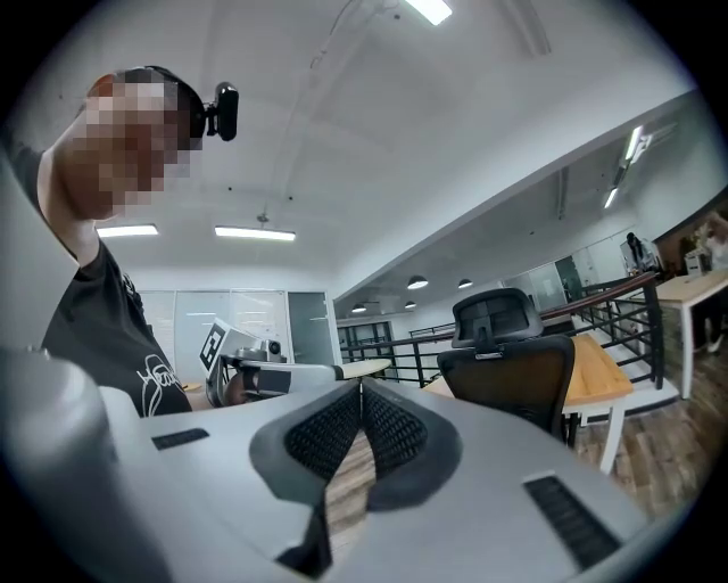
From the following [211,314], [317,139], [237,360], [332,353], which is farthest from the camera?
[332,353]

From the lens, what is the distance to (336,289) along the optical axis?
4021 millimetres

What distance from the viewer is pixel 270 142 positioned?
1.73 meters

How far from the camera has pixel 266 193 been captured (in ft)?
8.16

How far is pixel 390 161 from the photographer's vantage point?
2.33m

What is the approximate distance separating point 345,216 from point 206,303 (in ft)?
10.56

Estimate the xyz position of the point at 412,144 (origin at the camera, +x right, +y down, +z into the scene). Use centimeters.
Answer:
(70.6, -217.4, 203.0)

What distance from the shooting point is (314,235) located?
146.49 inches

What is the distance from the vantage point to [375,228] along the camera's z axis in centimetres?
292.1

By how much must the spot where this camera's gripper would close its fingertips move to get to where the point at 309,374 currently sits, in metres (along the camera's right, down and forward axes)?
(-0.038, 0.016, 0.026)

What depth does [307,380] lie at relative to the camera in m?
0.13

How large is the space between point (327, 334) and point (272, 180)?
317.6cm

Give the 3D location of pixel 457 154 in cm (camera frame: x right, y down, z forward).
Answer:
(113.3, -166.5, 160.7)

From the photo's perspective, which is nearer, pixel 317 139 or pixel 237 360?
pixel 237 360

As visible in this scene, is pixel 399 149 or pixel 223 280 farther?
pixel 223 280

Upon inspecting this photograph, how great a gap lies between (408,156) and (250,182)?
2.52m

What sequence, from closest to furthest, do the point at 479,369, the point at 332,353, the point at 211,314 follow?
1. the point at 479,369
2. the point at 211,314
3. the point at 332,353

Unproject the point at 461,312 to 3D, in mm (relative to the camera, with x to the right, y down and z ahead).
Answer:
(367, 80, 601)

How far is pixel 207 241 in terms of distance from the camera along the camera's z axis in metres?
2.78

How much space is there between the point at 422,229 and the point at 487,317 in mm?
1817

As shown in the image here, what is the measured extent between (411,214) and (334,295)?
8.227 ft

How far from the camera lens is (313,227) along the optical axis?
11.434 feet

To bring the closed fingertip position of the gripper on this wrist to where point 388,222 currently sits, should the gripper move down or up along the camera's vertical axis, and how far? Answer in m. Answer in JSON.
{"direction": "up", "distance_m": 1.165}

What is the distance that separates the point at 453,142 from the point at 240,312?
434.4cm

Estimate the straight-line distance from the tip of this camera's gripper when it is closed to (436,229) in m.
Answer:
2.13

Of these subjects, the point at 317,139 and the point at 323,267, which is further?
the point at 323,267

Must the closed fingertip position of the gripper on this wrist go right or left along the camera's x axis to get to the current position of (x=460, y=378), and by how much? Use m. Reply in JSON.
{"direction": "right", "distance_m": 0.391}
